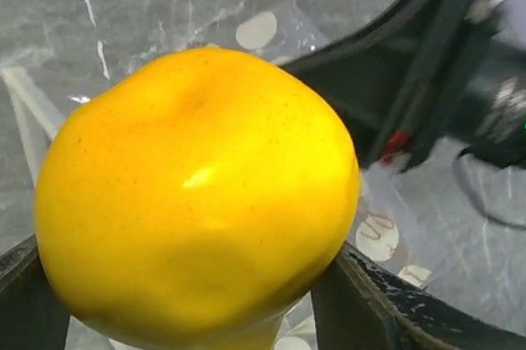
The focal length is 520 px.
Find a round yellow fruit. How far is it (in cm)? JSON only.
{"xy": [199, 186], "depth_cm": 9.4}
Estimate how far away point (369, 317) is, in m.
0.085
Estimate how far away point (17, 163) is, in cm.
30.4
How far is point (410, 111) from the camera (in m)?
0.247
